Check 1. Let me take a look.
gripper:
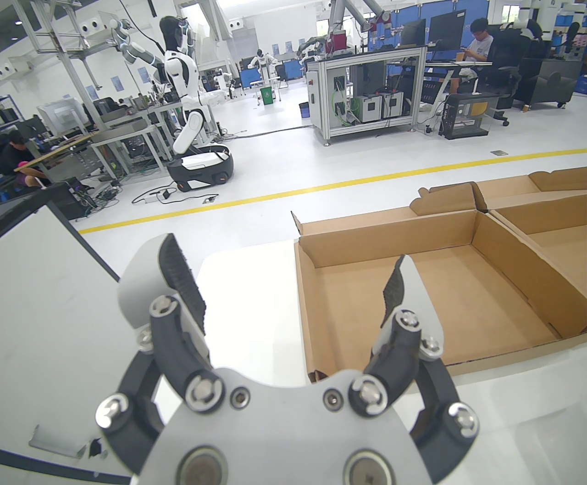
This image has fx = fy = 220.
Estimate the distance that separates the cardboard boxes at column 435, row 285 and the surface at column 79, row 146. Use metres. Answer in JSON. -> {"answer_m": 4.42}
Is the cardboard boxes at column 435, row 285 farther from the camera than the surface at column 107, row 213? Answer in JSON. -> {"answer": false}
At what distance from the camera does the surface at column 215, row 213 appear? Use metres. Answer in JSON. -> {"answer_m": 2.01}
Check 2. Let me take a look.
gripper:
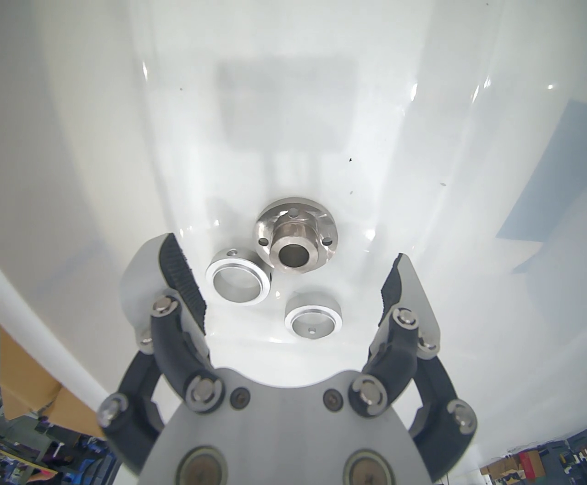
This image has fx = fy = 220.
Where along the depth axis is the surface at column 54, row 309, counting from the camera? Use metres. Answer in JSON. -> {"answer_m": 0.13}
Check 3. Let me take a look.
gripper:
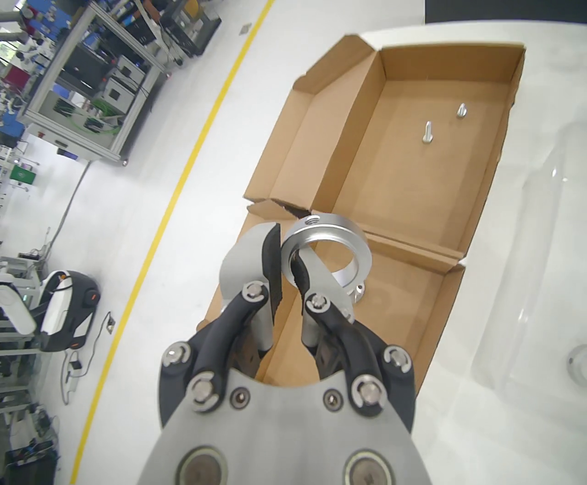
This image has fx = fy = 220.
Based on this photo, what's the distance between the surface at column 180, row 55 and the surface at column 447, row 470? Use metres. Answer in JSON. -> {"answer_m": 3.46}
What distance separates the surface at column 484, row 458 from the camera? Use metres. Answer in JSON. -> {"answer_m": 0.23}
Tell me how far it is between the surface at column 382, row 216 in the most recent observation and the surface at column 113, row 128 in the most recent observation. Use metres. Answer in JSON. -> {"answer_m": 2.98}
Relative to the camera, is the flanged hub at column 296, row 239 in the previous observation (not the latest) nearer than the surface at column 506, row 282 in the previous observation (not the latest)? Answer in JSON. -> {"answer": true}
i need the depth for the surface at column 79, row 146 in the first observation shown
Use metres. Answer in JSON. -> {"answer_m": 2.96}
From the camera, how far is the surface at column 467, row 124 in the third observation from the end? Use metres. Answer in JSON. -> {"answer_m": 2.39}
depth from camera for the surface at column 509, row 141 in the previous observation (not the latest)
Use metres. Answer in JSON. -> {"answer_m": 0.11}
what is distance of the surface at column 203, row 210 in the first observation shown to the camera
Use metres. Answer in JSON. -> {"answer_m": 2.13}
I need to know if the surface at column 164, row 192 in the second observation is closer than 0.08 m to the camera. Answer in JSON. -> {"answer": false}
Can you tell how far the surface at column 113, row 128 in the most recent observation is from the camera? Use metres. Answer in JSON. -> {"answer_m": 2.22}
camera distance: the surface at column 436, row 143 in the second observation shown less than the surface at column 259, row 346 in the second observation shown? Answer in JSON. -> {"answer": true}
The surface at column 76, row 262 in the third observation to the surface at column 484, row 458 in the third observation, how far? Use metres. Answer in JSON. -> {"answer_m": 3.46}
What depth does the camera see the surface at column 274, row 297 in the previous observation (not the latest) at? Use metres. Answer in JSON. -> {"answer_m": 0.19}
